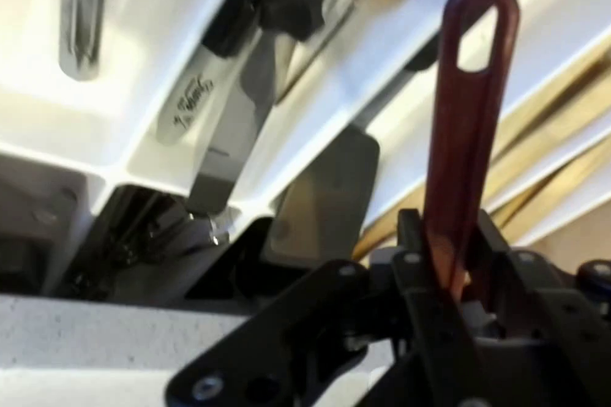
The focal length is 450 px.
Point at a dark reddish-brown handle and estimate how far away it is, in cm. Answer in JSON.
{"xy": [470, 90], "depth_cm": 11.8}
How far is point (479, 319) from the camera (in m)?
0.14
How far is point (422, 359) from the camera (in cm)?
8.1
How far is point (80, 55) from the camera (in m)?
0.25
